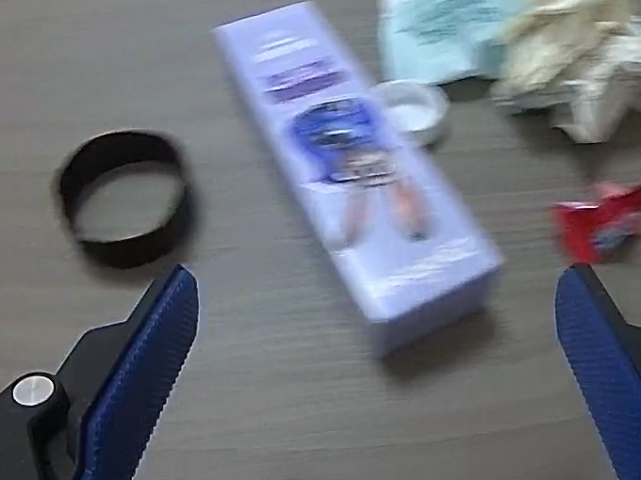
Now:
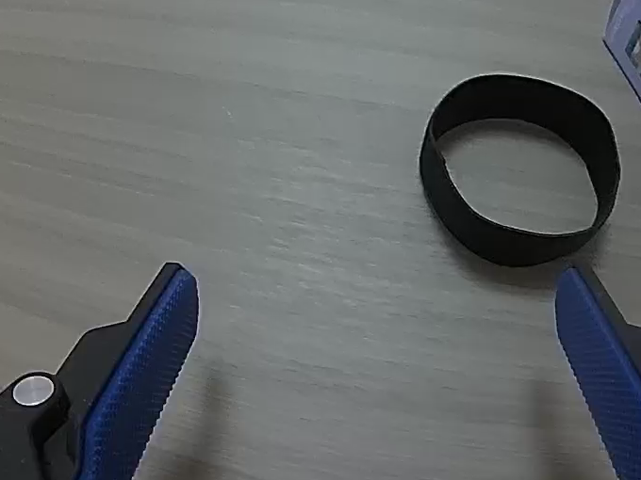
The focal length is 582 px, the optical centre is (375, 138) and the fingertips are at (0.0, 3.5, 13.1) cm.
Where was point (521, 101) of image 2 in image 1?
[129, 149]
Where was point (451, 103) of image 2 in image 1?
[77, 164]
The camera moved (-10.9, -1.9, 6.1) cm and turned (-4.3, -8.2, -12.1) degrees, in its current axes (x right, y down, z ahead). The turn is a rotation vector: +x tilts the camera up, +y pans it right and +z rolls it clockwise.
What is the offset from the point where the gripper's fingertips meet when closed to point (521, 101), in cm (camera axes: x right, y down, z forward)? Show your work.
Match in image 1: (129, 149)
Lens distortion: too large to triangulate
Depth ≈ 17.8 cm
Right of the camera ≈ 4.6 cm
Down from the camera ≈ -1.2 cm
Offset = (right, down, depth) - fingertips = (4.6, -1.2, 17.8) - (0.0, 3.5, 13.1) = (4.6, -4.7, 4.7) cm
Would closing now pinch that exact spot? no
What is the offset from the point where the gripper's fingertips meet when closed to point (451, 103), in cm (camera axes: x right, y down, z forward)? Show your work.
Match in image 1: (77, 164)
Lens distortion: too large to triangulate
Depth ≈ 16.9 cm
Right of the camera = (x - centre x) · depth / focal length = (451 - 375) · 16.9 / 582 = 2.2 cm
Down from the camera = (y - centre y) · depth / focal length = (103 - 138) · 16.9 / 582 = -1.0 cm
Offset = (right, down, depth) - fingertips = (2.2, -1.0, 16.9) - (0.0, 3.5, 13.1) = (2.2, -4.5, 3.8) cm
Would closing now pinch that exact spot? no
